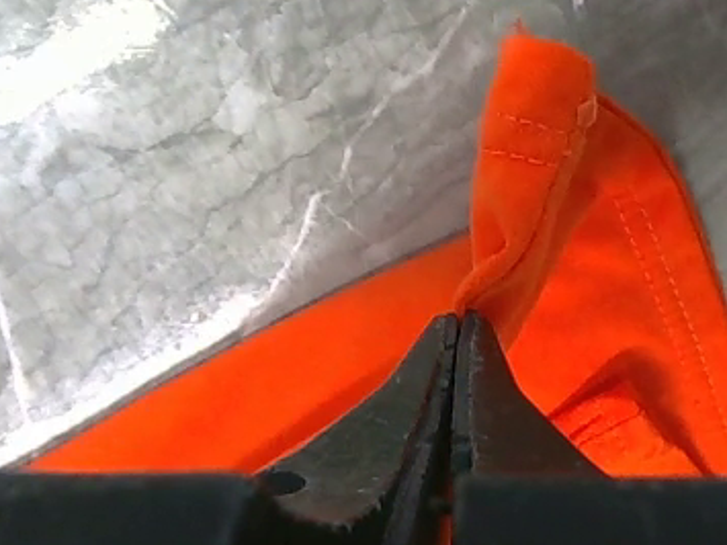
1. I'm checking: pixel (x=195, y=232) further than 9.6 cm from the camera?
yes
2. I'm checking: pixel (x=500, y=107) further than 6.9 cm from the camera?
yes
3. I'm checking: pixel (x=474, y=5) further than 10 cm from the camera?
yes
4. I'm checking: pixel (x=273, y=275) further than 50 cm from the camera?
no
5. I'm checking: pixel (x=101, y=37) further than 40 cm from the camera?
no
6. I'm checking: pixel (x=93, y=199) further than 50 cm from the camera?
no
